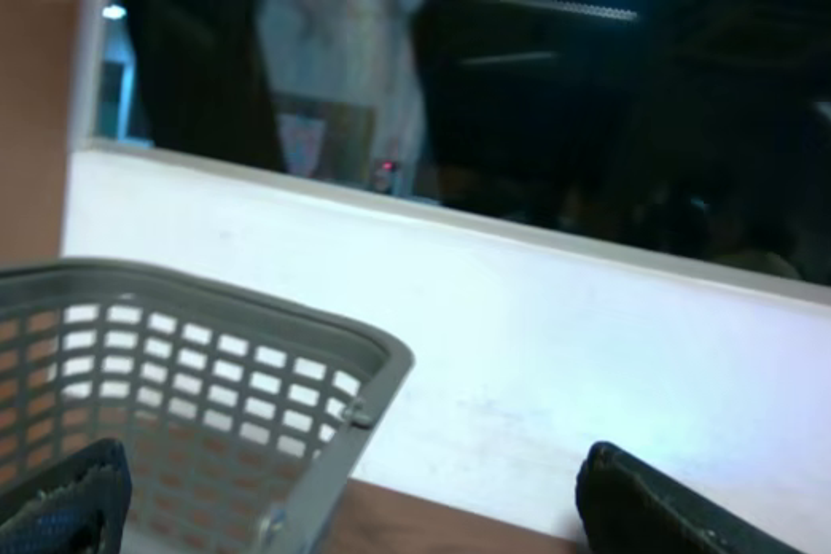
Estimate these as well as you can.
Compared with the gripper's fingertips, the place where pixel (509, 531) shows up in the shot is lower.
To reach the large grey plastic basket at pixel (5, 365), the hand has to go left.
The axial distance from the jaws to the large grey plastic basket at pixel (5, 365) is 24.8 centimetres.
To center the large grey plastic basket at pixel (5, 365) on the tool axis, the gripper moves 25.9 centimetres left and 15.0 centimetres down.
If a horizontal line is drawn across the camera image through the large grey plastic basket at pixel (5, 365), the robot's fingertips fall below it.
